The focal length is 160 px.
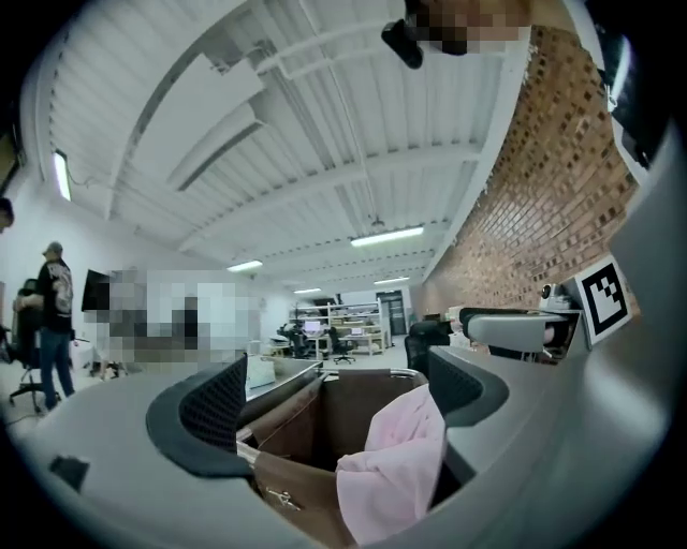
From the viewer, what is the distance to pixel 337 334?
524.0 cm

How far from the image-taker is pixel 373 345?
518.7 centimetres

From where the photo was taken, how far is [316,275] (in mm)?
5090

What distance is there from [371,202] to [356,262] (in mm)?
2573

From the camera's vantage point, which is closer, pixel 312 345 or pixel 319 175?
pixel 319 175

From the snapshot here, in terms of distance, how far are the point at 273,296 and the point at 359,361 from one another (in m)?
3.443

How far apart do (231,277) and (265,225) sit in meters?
2.477

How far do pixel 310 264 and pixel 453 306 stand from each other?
3.837 m

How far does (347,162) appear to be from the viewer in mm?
1676

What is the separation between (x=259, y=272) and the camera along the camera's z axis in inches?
192.60

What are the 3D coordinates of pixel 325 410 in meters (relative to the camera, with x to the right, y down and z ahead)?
(-0.051, 0.449, 0.434)

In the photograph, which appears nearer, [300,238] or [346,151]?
[346,151]

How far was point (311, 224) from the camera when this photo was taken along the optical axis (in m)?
2.871

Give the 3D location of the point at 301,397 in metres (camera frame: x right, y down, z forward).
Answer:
(-0.108, 0.335, 0.365)

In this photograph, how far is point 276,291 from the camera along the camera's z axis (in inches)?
207.69

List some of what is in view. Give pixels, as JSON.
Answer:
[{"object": "clothing", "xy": [393, 461]}]

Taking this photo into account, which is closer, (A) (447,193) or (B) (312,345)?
(A) (447,193)

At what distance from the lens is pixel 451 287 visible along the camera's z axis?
3.022m
